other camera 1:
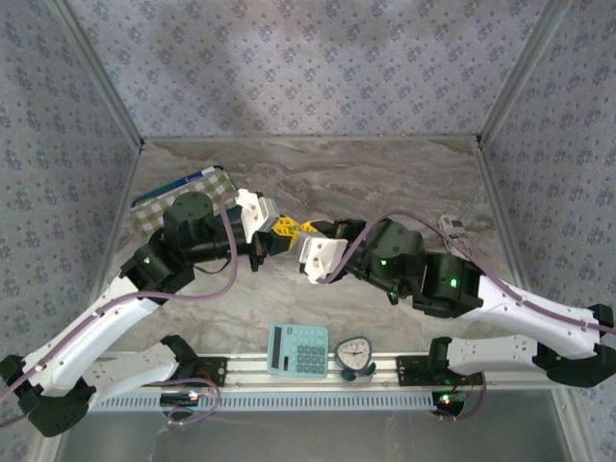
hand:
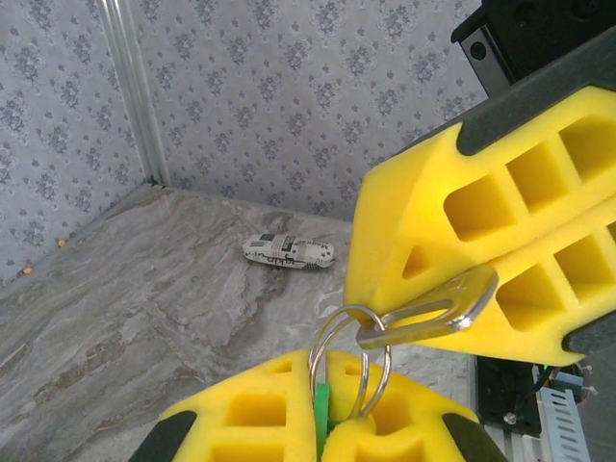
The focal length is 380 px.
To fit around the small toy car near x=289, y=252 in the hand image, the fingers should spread 0.055 m.
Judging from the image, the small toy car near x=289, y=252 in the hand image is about 0.159 m long.
